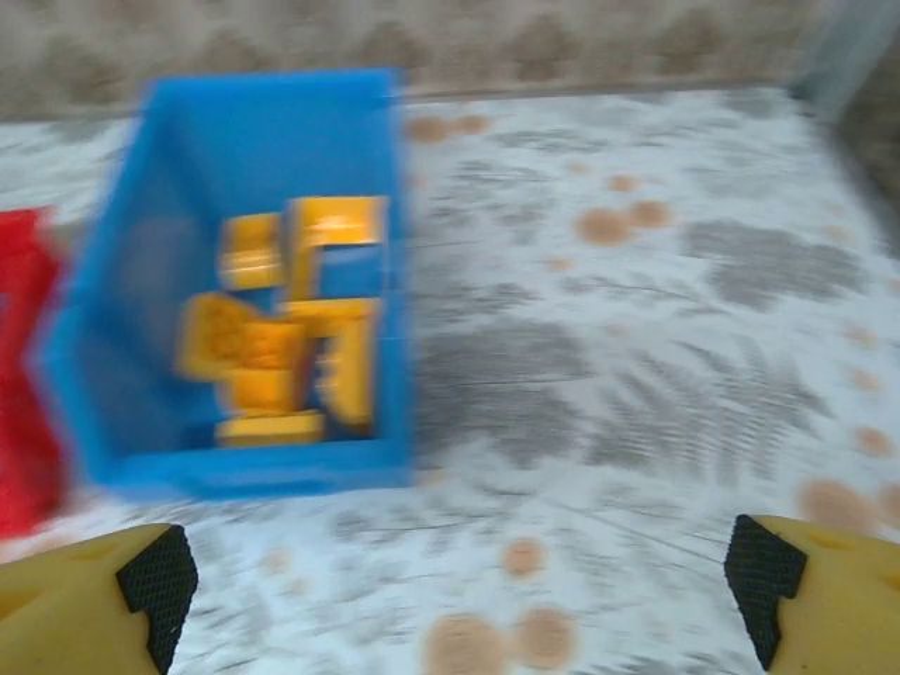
* **width of the blue bin near (239,127) in scene:** 151 mm
